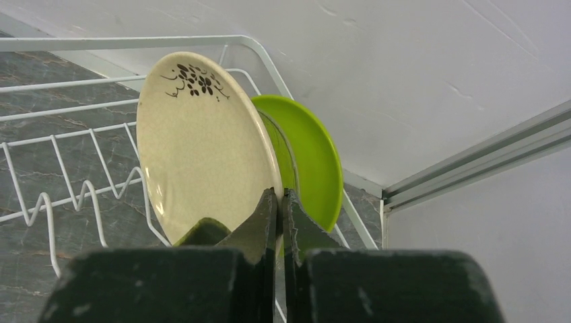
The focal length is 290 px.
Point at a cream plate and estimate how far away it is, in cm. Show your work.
Pixel: (209, 161)
Edge pixels: (179, 53), (225, 226)
Apparent size = sqrt((225 - 179)^2 + (226 - 53)^2) = 179 px
Real size ≈ 11.1 cm
Depth = focal length * real size / apparent size = 290 * 11.1 / 179 = 18.0 cm
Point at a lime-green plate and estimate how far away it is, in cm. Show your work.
Pixel: (320, 173)
Edge pixels: (280, 96), (338, 215)
Apparent size = sqrt((338 - 280)^2 + (215 - 96)^2) = 132 px
Real size ≈ 10.9 cm
Depth = focal length * real size / apparent size = 290 * 10.9 / 132 = 23.9 cm
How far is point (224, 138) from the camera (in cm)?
17.7
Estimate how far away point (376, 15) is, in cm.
24.4
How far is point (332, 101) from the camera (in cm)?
33.2
